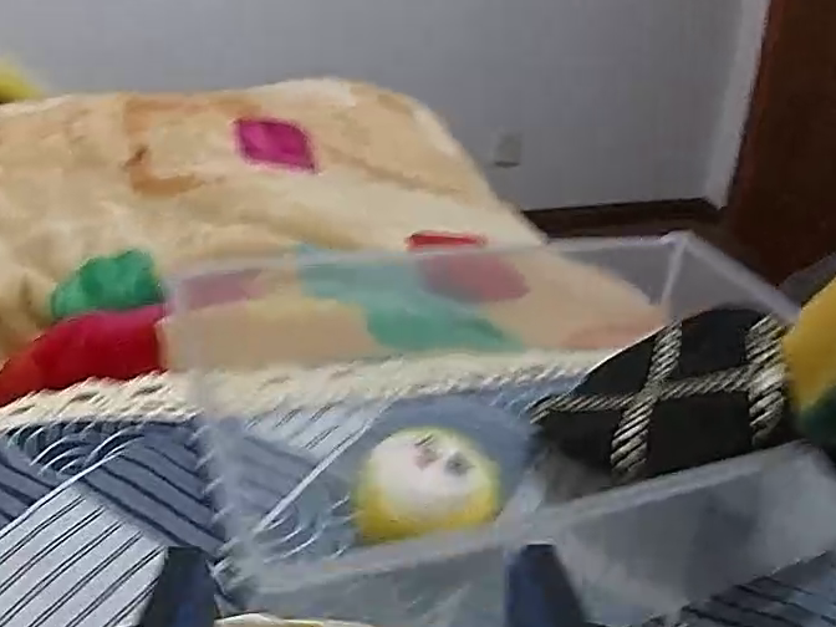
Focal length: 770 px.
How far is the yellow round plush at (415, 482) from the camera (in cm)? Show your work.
Real size ≈ 5.2 cm
Endpoints: (351, 493), (500, 469)
Size in the image = √((500 - 351)² + (493 - 469)²) = 151 px
Depth = focal length × real size / size in the image = 770 × 5.2 / 151 = 26.5 cm
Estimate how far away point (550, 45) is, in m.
1.795
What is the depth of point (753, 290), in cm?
32.0
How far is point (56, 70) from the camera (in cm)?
134.0
